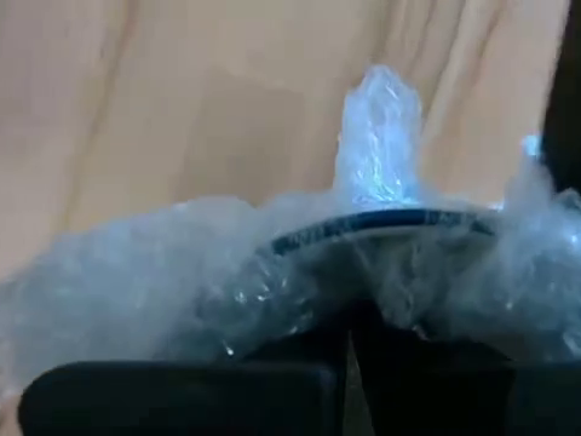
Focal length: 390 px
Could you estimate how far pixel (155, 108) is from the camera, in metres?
It's 0.104 m away.
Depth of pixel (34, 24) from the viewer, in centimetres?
Looks like 10.1 cm.
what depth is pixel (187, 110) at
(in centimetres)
The depth is 10.3 cm.
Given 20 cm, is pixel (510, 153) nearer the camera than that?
Yes.
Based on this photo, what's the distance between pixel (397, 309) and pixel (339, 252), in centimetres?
It comes to 2.0 cm.
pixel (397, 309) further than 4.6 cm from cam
Yes.
